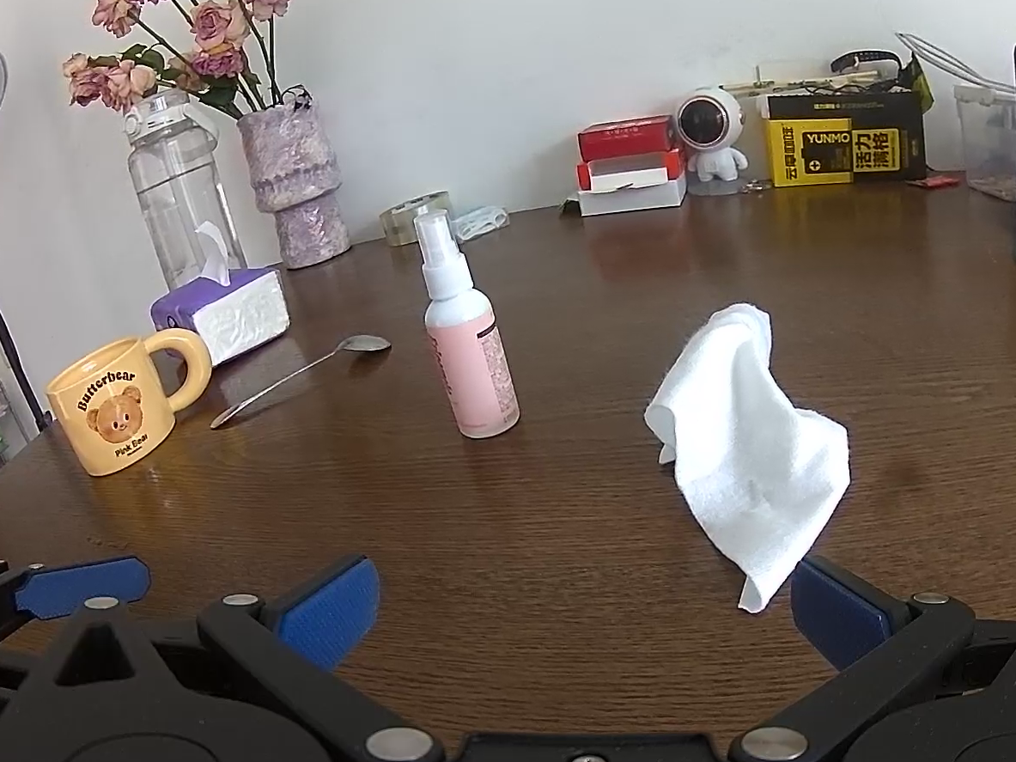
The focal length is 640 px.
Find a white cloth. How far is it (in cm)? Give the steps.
Pixel: (753, 440)
Edge pixels: (681, 493), (823, 416)
Span in pixels = sqrt((823 - 681)^2 + (493 - 416)^2) = 162 px
True span ≈ 6.4 cm
Depth = focal length * true span / span in pixels = 640 * 6.4 / 162 = 25.3 cm
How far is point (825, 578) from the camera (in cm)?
10.9
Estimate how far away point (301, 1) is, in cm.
71.3
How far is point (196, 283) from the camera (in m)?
0.525
